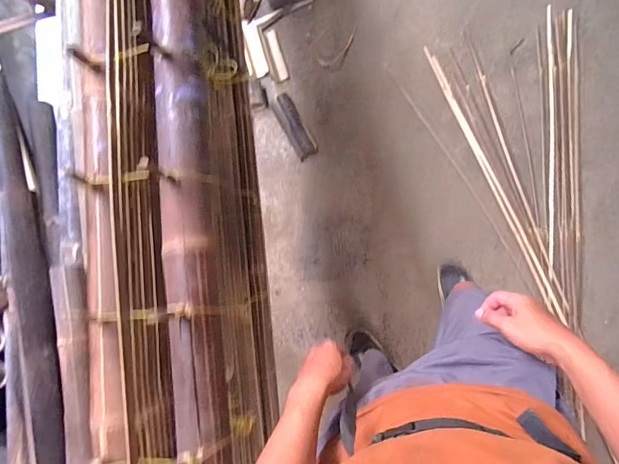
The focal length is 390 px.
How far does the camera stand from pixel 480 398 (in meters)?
0.51

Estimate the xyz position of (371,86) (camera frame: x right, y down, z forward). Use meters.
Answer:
(0.238, -0.559, 1.487)

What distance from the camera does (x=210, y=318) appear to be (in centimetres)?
54.1

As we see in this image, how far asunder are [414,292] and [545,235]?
0.49 m

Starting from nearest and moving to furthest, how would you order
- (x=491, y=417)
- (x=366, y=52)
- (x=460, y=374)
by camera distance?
(x=491, y=417) < (x=460, y=374) < (x=366, y=52)

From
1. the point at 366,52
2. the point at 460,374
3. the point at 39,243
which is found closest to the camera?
the point at 460,374

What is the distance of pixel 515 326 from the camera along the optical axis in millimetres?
536

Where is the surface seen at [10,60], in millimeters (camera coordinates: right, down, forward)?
(-1092, -628, 1440)

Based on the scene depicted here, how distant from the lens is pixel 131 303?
0.53 m

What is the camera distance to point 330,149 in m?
1.49

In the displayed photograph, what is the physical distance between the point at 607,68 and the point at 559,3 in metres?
0.30

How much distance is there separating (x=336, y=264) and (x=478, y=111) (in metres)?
0.76

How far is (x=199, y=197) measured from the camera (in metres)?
0.57

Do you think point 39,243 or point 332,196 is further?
point 332,196

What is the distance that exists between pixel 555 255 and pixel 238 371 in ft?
3.67

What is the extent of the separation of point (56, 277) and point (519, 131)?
1.53 metres

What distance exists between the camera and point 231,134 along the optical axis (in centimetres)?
97.1

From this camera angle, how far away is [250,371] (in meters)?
0.89

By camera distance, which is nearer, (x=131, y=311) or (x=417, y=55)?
(x=131, y=311)

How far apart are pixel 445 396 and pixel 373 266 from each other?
93.0cm

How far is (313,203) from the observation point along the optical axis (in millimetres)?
1485

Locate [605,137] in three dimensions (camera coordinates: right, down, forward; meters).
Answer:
(1.024, -0.328, 1.324)

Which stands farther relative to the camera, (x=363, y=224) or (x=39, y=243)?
(x=363, y=224)
